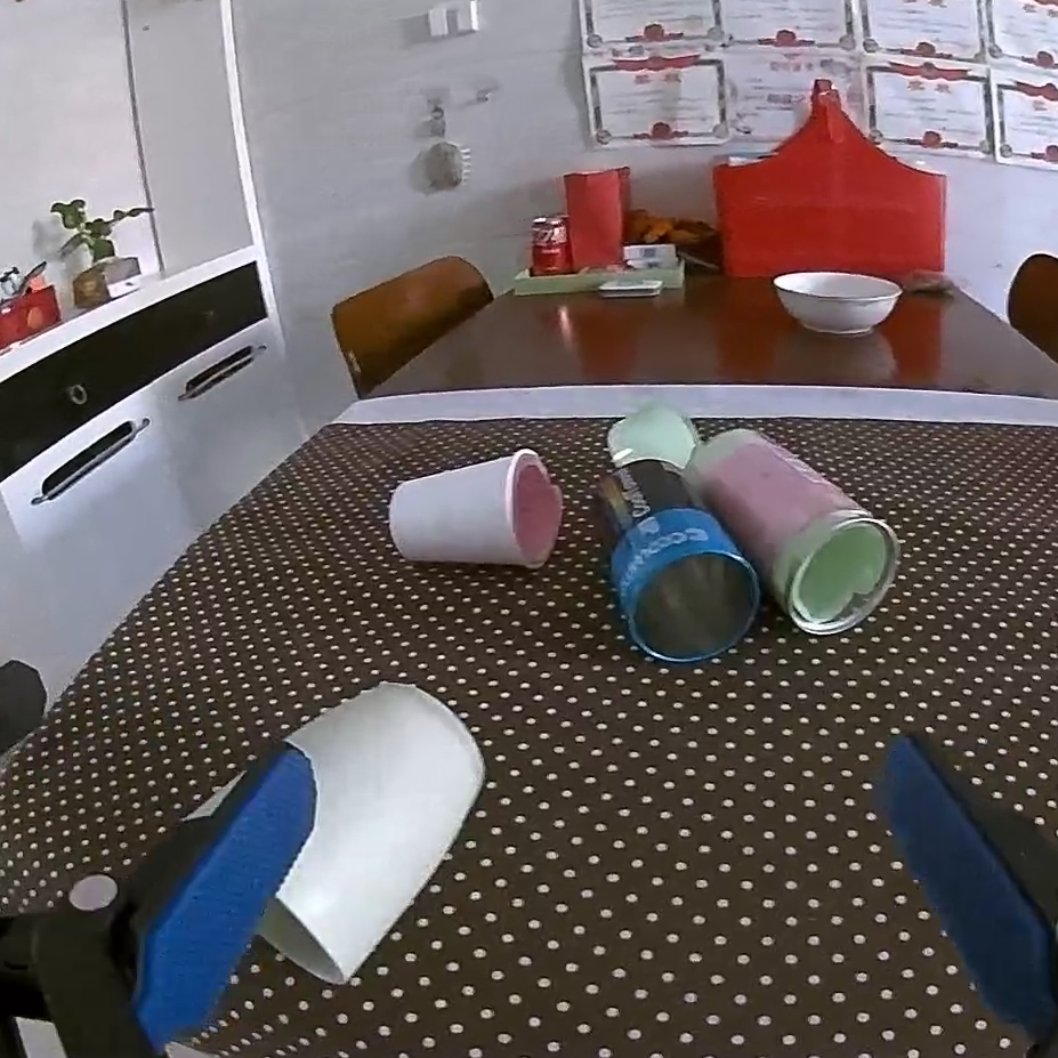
[request] If the photo were rotated 90 degrees clockwise, would the white cup at (489, 511) appear below or above the blue can at (685, 583)?
(A) below (B) above
[reply] B
[request] To grab the white cup at (489, 511) from the side while staying clear of the blue can at (685, 583), approach from its right or left side, camera's view?
(A) right (B) left
[reply] B
